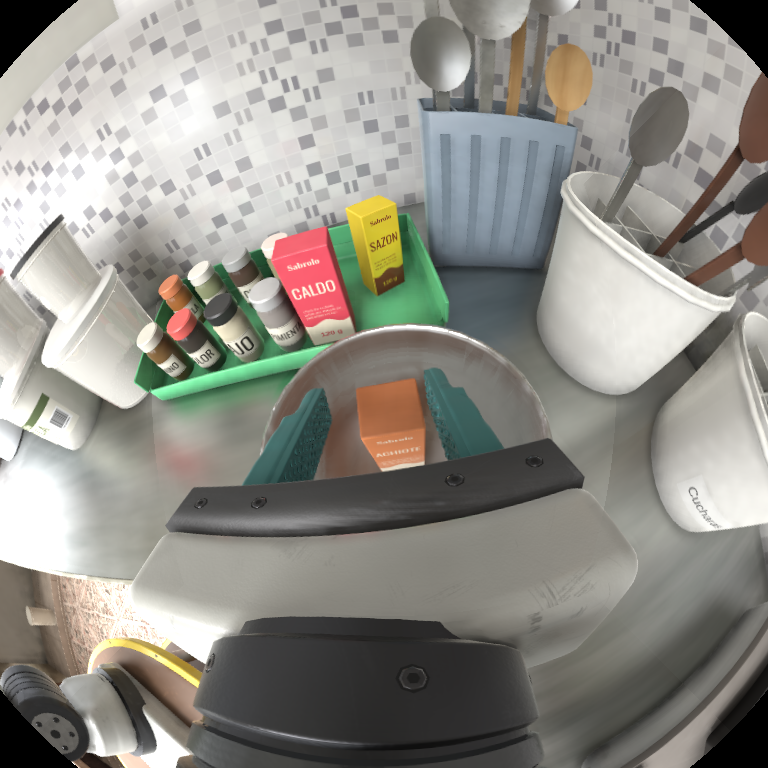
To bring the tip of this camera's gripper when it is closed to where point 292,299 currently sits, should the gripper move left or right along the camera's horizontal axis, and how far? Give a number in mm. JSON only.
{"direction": "left", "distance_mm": 99}

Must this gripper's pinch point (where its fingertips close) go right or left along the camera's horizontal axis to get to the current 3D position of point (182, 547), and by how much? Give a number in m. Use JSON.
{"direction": "left", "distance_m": 0.044}

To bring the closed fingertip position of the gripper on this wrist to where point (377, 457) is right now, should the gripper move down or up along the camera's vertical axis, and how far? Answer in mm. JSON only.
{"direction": "down", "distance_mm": 52}

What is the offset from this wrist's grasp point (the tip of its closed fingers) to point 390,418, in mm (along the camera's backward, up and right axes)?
(-12, -16, 9)

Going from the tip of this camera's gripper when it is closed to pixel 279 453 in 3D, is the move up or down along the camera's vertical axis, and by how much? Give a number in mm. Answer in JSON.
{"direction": "down", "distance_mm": 21}

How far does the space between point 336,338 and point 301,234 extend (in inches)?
5.84

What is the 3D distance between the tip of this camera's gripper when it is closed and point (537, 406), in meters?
0.130

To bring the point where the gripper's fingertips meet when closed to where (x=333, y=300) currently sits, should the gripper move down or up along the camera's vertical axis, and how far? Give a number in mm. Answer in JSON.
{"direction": "up", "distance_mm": 103}

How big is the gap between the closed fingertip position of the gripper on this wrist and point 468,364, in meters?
0.125

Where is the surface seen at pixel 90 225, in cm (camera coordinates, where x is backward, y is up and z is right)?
(-31.8, 31.8, -59.0)

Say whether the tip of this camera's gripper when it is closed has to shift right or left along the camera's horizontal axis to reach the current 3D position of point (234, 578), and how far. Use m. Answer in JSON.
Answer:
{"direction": "left", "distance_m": 0.025}

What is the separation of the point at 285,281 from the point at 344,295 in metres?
0.071

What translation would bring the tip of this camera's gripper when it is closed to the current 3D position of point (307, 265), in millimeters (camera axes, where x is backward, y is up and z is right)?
(-93, 128, -73)

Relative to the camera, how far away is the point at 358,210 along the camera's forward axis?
31.4cm

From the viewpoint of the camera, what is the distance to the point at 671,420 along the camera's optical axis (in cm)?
23.0

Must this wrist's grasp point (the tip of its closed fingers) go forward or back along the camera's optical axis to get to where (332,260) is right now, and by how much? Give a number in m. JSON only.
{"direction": "forward", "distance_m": 0.094}

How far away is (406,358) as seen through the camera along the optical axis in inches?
11.81

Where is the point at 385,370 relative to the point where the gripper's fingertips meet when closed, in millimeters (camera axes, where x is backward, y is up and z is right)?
(-123, 22, 6)

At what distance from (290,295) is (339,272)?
62 millimetres

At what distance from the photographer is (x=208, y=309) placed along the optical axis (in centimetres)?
31.7
